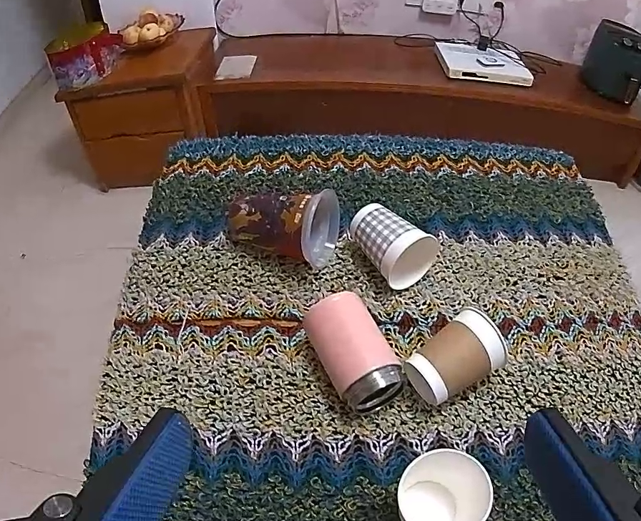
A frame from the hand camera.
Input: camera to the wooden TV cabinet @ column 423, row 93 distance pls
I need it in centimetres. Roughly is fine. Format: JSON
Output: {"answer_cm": 132}
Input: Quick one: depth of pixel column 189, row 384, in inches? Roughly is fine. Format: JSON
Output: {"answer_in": 16}
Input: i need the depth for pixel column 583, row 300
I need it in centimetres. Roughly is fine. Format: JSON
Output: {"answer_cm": 46}
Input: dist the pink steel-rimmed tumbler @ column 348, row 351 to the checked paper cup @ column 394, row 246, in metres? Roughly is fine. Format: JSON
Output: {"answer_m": 0.12}
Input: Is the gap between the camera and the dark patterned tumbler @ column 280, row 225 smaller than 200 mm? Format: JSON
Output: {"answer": false}
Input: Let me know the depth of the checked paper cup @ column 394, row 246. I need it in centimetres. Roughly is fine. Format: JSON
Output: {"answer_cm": 44}
